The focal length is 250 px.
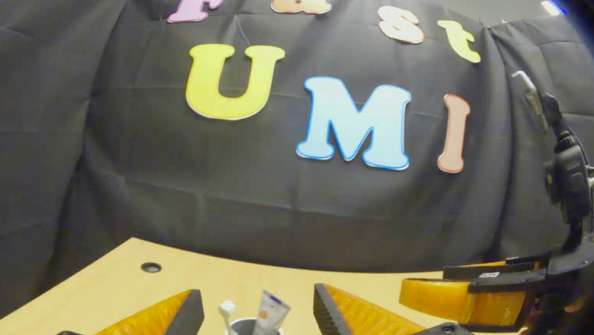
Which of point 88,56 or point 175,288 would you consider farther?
point 88,56

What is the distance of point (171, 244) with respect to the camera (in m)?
0.812

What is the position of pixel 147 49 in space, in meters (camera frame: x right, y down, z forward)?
(-0.659, -0.640, 0.875)

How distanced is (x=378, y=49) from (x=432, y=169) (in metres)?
0.592

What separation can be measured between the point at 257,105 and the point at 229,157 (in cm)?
23.8

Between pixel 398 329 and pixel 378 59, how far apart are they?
1045 millimetres

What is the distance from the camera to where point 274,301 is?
0.306 m

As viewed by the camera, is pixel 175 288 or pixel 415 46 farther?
pixel 415 46

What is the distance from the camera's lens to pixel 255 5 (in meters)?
0.942

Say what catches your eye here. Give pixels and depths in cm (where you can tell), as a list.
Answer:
- wooden table (125, 285): 44.8 cm
- toothbrush (228, 312)

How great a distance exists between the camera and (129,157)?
81.8cm

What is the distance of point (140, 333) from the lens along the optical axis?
0.070 m

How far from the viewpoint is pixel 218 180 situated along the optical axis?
0.836 metres

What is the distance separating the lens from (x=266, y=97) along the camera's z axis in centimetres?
87.0

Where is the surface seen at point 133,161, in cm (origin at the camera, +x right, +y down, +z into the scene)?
(-63.8, -3.5, 81.8)

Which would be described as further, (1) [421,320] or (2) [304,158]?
(2) [304,158]

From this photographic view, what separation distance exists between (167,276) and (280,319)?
17.35 inches

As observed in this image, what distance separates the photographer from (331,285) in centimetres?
70.4
